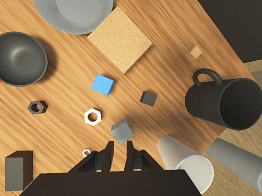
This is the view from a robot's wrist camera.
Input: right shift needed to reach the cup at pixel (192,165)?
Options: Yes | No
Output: Yes
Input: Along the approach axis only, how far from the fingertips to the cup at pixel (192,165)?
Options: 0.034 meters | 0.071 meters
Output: 0.034 meters
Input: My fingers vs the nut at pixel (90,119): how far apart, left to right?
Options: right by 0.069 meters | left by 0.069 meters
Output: left by 0.069 meters
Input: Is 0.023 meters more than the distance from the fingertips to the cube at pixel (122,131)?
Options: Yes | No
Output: No
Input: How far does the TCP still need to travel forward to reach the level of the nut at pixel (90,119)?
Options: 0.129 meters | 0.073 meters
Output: 0.073 meters
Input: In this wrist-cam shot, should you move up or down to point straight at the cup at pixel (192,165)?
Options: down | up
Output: down
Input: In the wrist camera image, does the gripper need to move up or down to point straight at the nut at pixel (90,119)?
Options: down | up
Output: up
